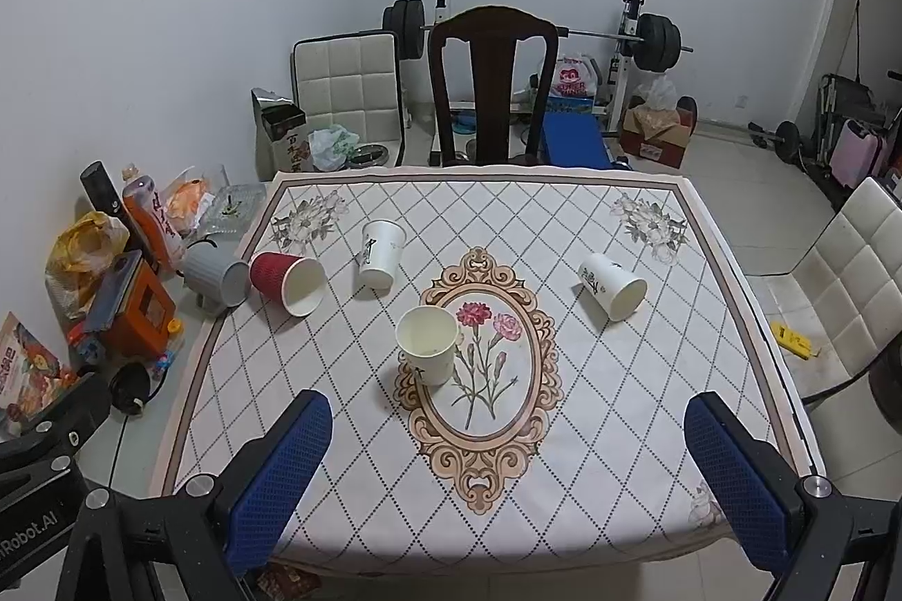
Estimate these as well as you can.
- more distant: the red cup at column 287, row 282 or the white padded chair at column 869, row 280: white padded chair
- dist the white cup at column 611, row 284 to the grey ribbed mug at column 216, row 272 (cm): 57.6
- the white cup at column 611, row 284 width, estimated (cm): 6.0
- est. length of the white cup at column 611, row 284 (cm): 10.2
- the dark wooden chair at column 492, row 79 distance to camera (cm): 127.9
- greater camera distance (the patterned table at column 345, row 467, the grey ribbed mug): grey ribbed mug
